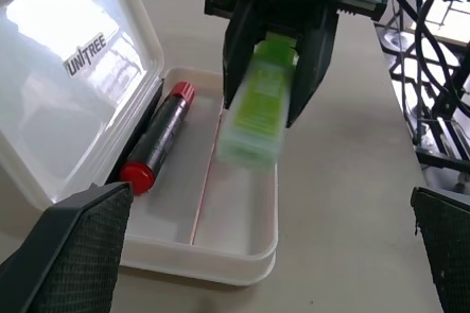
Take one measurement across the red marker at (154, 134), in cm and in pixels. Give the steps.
Real size ~ 1.7 cm
Endpoints: (145, 130), (171, 143)
Apparent size = sqrt((171 - 145)**2 + (143 - 130)**2) = 29 px
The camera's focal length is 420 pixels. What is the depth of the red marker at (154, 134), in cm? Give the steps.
Distance from the camera = focal length * real size / apparent size = 420 * 1.7 / 29 = 24.6 cm
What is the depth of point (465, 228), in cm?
7.9
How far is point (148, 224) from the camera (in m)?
0.201
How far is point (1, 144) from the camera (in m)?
0.158
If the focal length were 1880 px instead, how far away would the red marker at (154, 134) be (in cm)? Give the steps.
Distance from the camera = focal length * real size / apparent size = 1880 * 1.7 / 29 = 110.2 cm
